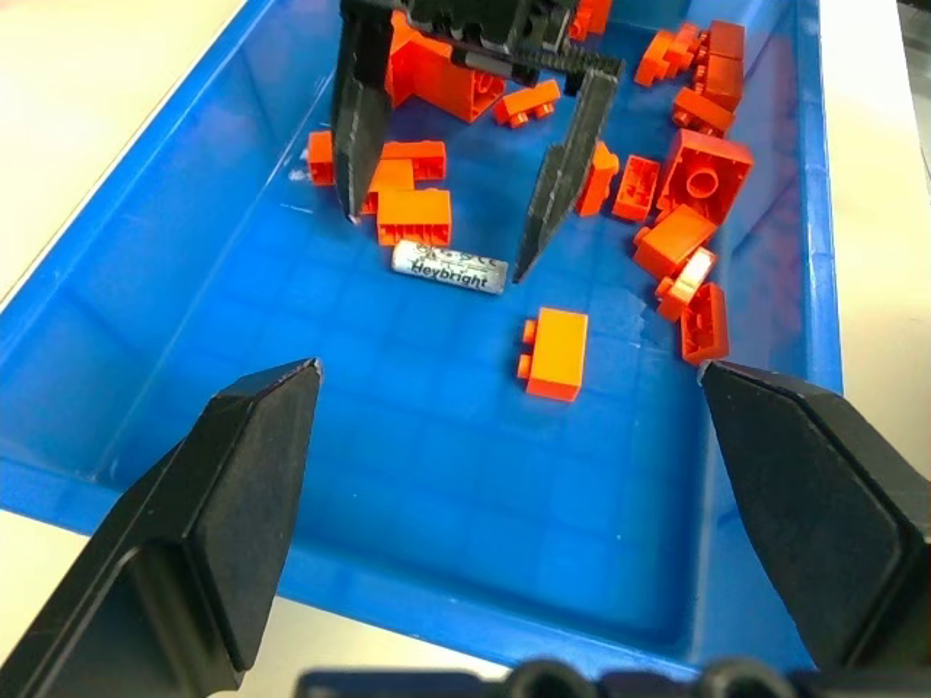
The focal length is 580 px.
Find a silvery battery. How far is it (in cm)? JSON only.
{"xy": [448, 271], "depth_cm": 22.3}
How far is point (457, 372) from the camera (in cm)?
21.4
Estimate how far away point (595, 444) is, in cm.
20.4
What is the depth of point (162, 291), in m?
0.203
